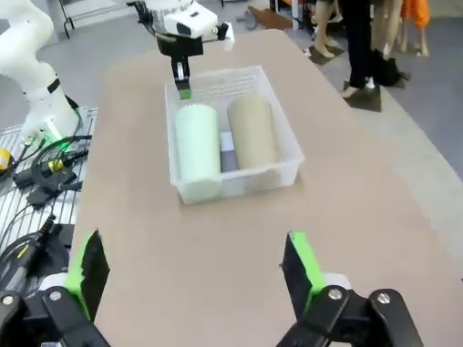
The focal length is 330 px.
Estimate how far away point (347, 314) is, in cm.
8.3
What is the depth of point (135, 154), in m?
0.683
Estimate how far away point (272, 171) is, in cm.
50.7
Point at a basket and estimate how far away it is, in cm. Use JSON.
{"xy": [214, 89], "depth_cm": 72.7}
